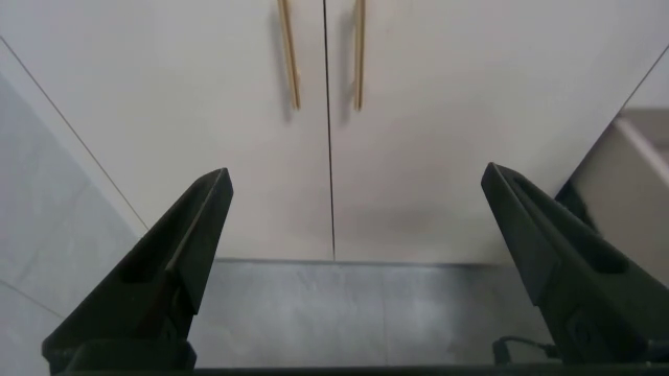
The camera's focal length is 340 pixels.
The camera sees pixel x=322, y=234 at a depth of 27.2 inches.
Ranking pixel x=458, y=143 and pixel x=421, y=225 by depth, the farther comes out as pixel x=421, y=225.
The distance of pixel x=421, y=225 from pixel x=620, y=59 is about 15.1 inches.
